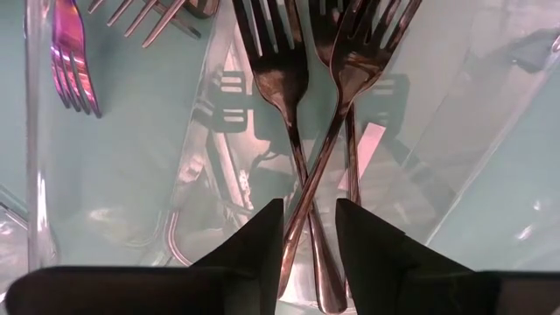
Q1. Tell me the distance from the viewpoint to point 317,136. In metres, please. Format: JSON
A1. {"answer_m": 0.142}

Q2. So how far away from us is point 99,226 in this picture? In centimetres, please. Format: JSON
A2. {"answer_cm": 17.2}

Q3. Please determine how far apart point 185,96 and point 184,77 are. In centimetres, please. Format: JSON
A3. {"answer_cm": 0.9}

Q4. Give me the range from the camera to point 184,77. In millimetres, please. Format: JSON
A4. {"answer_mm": 134}

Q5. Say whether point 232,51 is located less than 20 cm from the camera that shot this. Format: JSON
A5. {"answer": true}

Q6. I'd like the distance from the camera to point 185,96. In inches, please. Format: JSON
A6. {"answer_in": 5.4}

